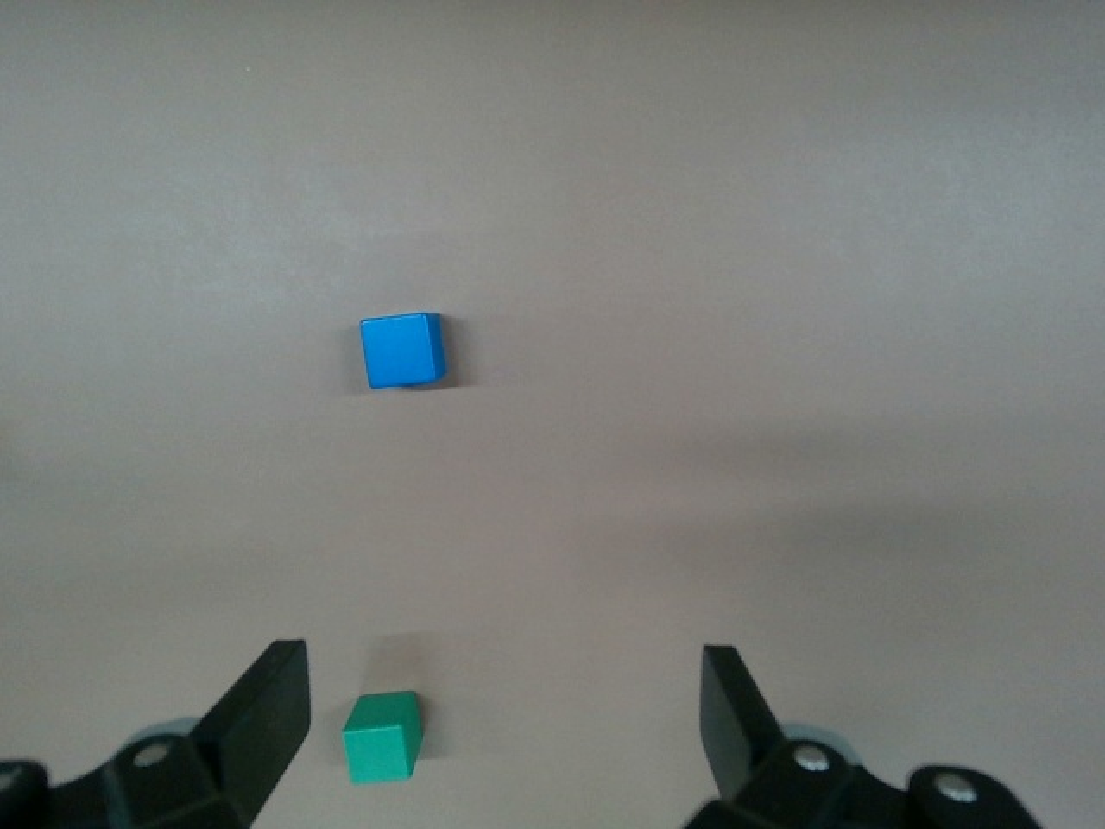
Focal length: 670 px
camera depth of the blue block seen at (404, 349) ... 47.6 cm
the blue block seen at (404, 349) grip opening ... 5.5 cm
